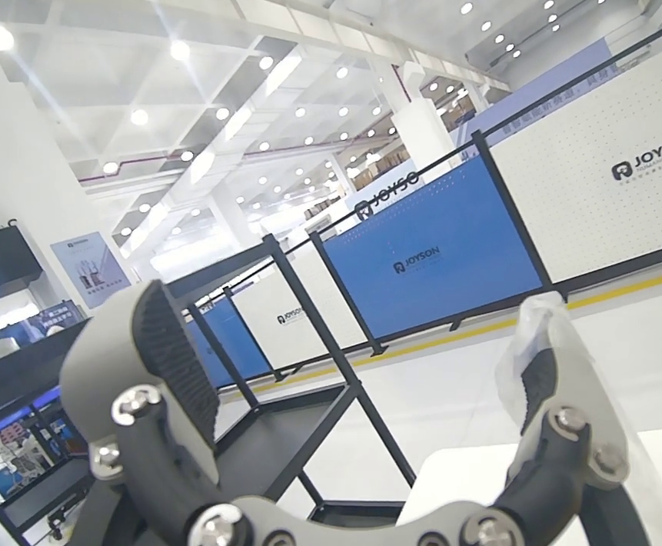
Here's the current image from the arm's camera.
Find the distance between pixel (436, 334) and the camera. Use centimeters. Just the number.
285.4

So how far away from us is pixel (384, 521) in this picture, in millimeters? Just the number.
830

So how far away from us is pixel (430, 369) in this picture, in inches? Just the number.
91.6

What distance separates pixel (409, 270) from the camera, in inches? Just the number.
108.8

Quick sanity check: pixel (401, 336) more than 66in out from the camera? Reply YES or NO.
YES

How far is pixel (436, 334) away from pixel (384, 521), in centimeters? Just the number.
214.8

